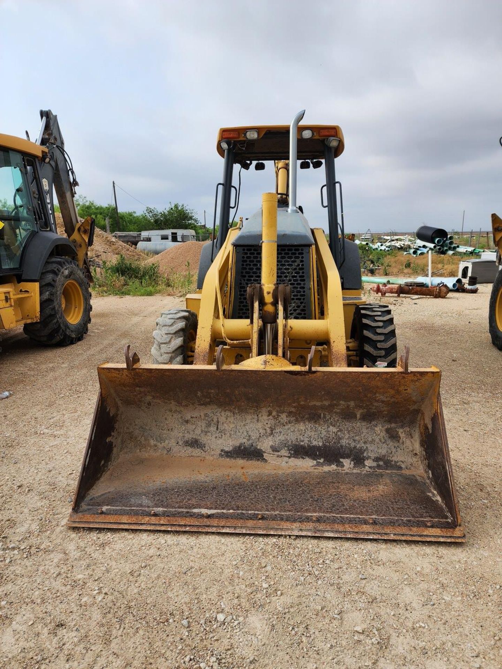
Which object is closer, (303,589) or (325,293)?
(303,589)

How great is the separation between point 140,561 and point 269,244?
6.86 feet

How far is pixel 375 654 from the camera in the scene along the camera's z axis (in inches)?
66.0

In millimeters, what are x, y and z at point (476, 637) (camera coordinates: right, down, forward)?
(868, 1165, 1745)

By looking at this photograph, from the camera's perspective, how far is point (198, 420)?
9.18 feet

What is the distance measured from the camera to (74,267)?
23.2ft

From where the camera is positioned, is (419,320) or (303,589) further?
(419,320)

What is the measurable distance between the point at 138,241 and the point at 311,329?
110 feet

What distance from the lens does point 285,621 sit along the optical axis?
1836 mm

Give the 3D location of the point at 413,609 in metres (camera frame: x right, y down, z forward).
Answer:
(0.68, 1.14, 1.88)

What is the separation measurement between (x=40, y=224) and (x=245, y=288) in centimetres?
439

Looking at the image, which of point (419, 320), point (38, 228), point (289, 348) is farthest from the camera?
point (419, 320)

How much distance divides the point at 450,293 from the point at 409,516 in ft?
42.9

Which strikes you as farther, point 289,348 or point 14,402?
point 14,402

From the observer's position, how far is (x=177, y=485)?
8.32ft

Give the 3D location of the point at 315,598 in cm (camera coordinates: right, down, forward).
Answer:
(28, 113, 195)

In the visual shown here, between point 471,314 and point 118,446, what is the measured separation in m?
9.25

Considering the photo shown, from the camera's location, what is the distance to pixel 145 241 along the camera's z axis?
34406 millimetres

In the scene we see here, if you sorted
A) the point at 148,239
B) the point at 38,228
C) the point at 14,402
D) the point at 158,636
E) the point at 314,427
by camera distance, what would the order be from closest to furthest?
the point at 158,636 < the point at 314,427 < the point at 14,402 < the point at 38,228 < the point at 148,239

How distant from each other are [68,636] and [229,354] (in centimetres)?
230

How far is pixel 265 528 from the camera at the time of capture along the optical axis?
7.54 feet

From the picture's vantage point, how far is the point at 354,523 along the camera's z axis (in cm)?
227

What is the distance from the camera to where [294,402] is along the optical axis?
8.91 ft
